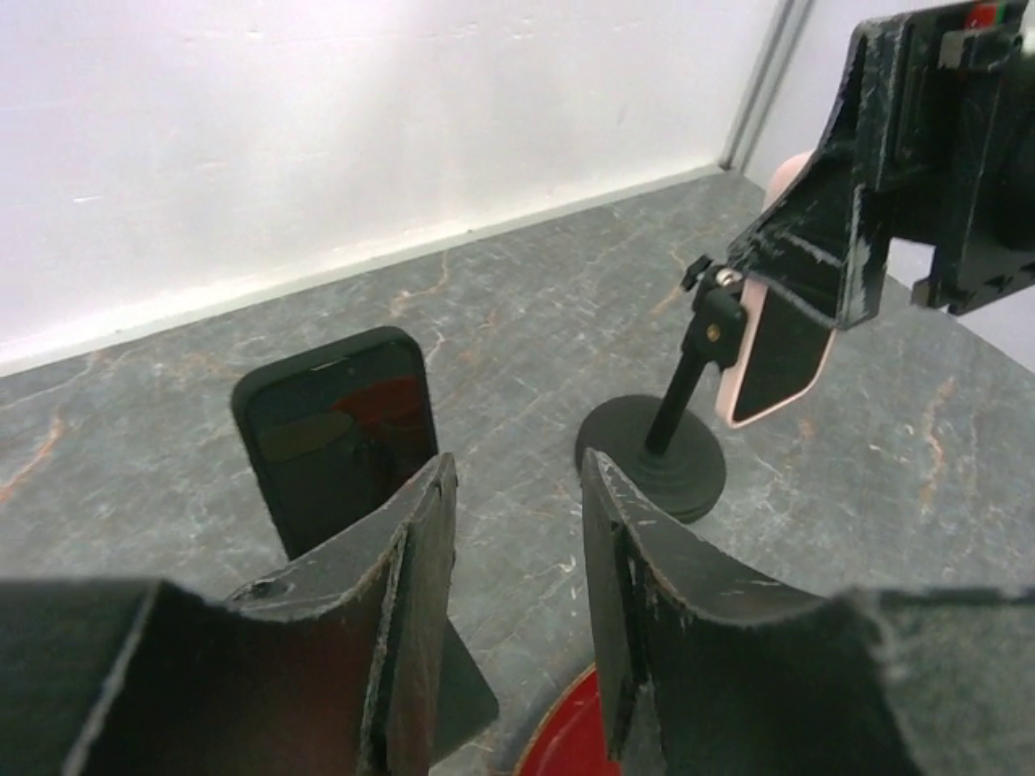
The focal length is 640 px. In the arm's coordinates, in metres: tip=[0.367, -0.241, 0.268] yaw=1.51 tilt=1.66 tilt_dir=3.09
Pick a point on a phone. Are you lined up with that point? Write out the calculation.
Phone: at (780, 346)
Going straight down, the gripper lands at: (476, 766)
Gap right in the image ~ 0.141 m
Gap up in the image ~ 0.152 m
Image right, in the arm's axes = (cos(yaw), sin(yaw)) = (cos(1.51), sin(1.51)) = (0.061, 0.998)
Image up, in the arm's axes = (-sin(yaw), cos(yaw)) = (-0.998, 0.061)
Move = gap right * image right + gap up * image up = 0.141 * (0.061, 0.998) + 0.152 * (-0.998, 0.061) = (-0.143, 0.150) m
Target = tip + move = (0.367, -0.241) + (-0.143, 0.150) = (0.224, -0.091) m
Length of the move = sqrt((-0.143)**2 + 0.150**2) = 0.207 m
Lined up (within 0.02 m)? 0.207 >= 0.02, so no
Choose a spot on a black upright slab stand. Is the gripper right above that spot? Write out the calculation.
Black upright slab stand: at (337, 427)
Going straight down, the gripper lands at: (476, 766)
Gap right in the image ~ -0.067 m
Gap up in the image ~ 0.075 m
Image right, in the arm's axes = (cos(yaw), sin(yaw)) = (cos(1.51), sin(1.51)) = (0.061, 0.998)
Image up, in the arm's axes = (-sin(yaw), cos(yaw)) = (-0.998, 0.061)
Move = gap right * image right + gap up * image up = -0.067 * (0.061, 0.998) + 0.075 * (-0.998, 0.061) = (-0.079, -0.062) m
Target = tip + move = (0.367, -0.241) + (-0.079, -0.062) = (0.288, -0.303) m
Length of the move = sqrt((-0.079)**2 + (-0.062)**2) = 0.100 m
Lined up (within 0.02 m)? 0.100 >= 0.02, so no
